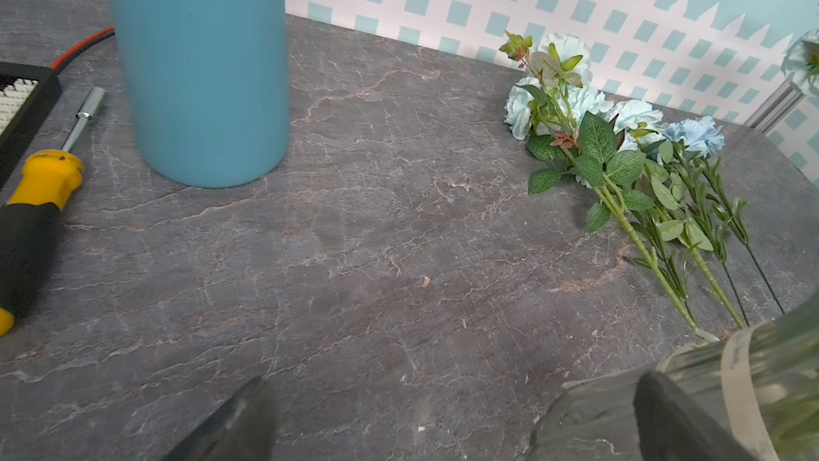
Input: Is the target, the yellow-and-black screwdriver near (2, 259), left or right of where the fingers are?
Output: For the yellow-and-black screwdriver near (2, 259), it's left.
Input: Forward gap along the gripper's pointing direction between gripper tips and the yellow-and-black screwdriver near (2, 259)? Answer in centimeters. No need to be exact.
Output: That'd be 9cm.
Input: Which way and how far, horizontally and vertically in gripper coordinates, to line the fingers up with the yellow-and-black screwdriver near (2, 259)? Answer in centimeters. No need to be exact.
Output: Go 22cm left and 3cm down.
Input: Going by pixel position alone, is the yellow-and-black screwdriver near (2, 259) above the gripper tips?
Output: Yes.
